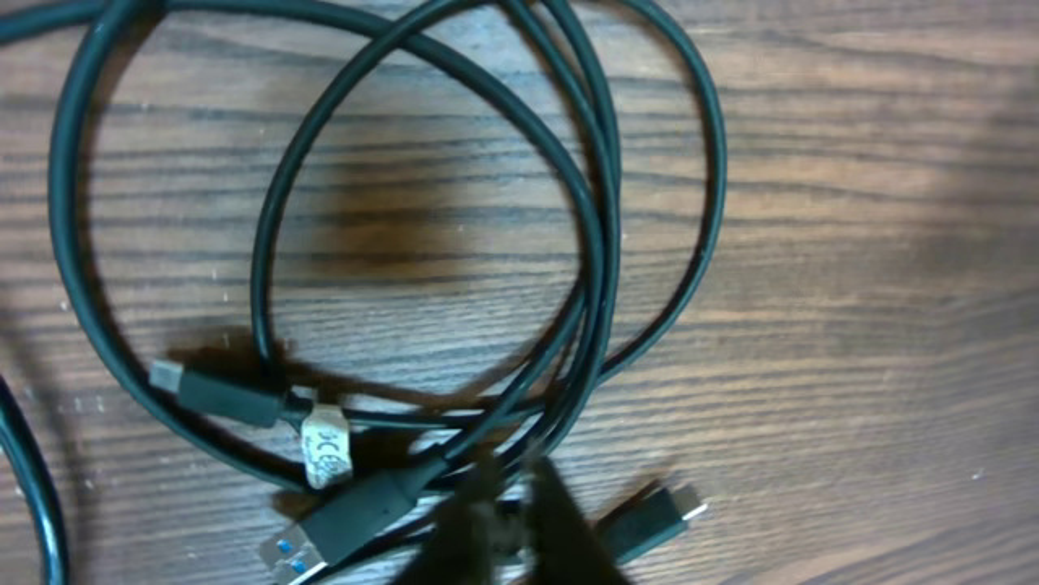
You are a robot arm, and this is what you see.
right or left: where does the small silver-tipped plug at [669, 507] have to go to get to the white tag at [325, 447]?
Left.
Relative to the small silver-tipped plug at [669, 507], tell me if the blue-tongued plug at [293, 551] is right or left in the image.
Left.
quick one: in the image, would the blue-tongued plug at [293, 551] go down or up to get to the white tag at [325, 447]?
Up.
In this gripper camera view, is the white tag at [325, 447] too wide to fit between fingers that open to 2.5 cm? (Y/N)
N.
